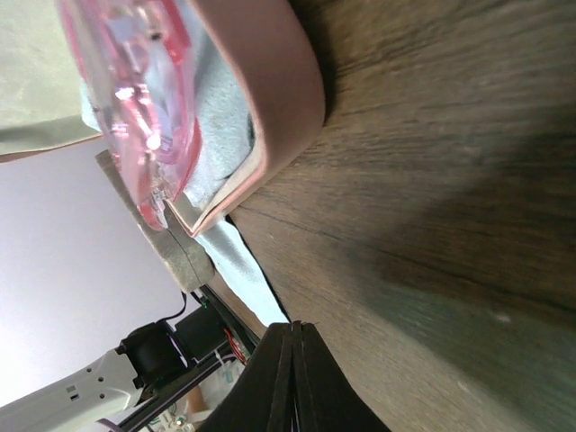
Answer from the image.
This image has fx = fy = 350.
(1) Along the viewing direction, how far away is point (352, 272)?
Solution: Approximately 9 cm
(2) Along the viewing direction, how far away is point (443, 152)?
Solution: Approximately 4 cm
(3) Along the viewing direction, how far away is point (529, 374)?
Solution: Approximately 5 cm
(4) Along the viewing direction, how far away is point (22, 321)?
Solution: Approximately 65 cm
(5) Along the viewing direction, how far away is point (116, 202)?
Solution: Approximately 70 cm
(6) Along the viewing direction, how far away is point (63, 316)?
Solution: Approximately 68 cm
